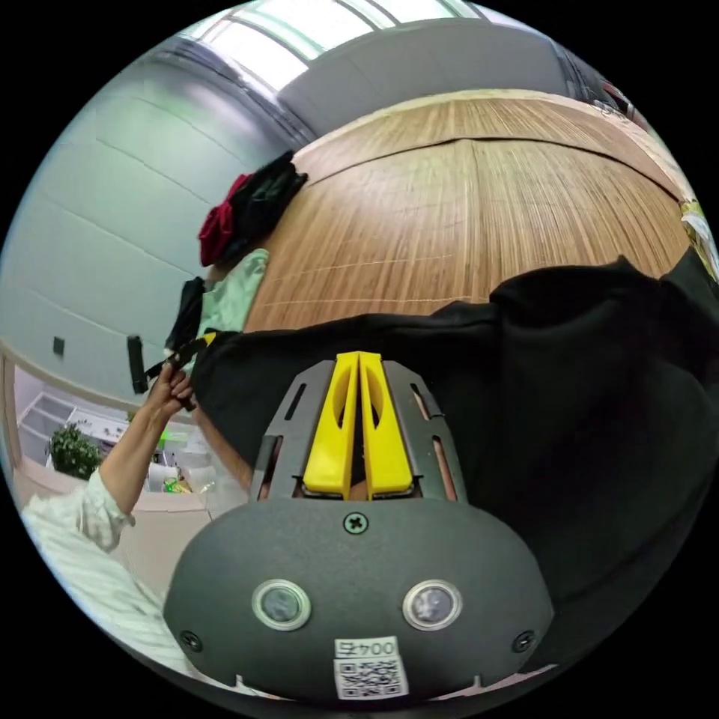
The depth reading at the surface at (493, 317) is 15.6 centimeters.
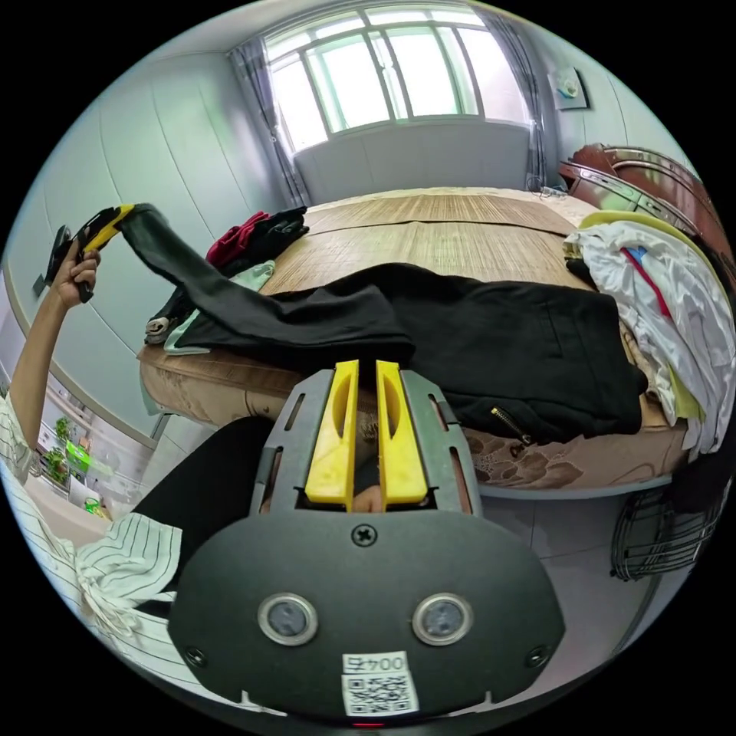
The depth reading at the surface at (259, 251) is 81.3 centimeters.
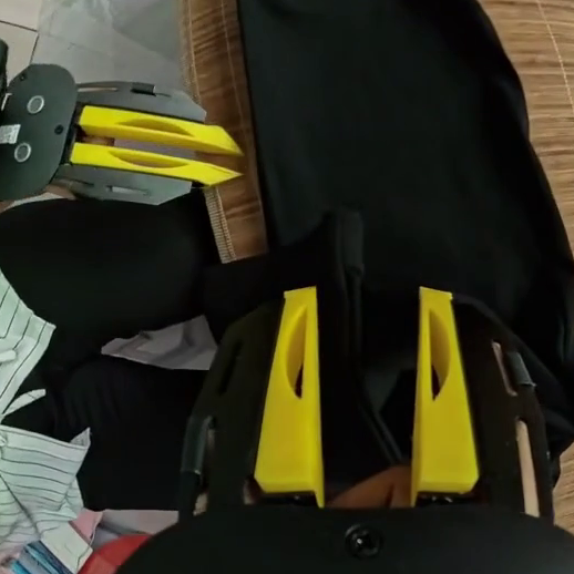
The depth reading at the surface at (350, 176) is 22.2 centimeters.
